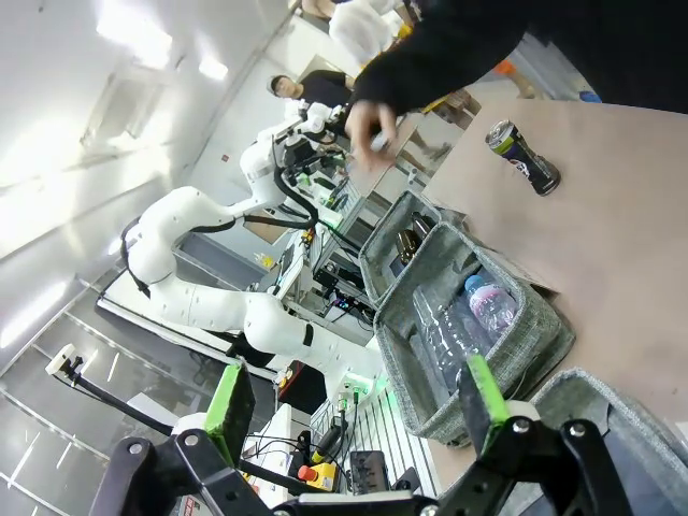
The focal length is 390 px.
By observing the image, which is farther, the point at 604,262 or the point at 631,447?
the point at 604,262

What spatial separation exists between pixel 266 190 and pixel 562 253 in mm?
790

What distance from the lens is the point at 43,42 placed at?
1376mm

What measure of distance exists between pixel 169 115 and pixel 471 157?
134.96 inches

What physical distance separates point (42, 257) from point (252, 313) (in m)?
2.426

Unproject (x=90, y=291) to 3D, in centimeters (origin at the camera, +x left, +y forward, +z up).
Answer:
(251.8, 329.3, -25.3)

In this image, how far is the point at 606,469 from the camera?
0.243 ft

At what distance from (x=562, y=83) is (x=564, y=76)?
0.038m

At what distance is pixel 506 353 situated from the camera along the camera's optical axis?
387 mm

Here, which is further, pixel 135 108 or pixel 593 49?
pixel 135 108

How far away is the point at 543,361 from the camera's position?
406 millimetres

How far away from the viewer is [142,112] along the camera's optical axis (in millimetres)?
2859

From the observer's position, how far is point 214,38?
3359 mm

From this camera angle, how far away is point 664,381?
10.55 inches

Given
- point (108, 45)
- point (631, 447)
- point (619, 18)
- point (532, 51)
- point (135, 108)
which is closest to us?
point (631, 447)

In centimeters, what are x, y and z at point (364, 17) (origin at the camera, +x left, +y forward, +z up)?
(-12.0, 207.7, 153.6)

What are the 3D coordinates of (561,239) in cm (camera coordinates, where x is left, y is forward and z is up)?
(-31.0, 50.2, 3.9)

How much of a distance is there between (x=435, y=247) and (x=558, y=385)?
36.9 cm

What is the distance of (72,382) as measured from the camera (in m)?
0.540

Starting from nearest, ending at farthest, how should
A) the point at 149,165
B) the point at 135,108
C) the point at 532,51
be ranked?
the point at 532,51 → the point at 135,108 → the point at 149,165

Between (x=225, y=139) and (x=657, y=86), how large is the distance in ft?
17.202

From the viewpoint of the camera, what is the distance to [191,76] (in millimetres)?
3399

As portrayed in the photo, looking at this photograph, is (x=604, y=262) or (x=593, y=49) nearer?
(x=604, y=262)
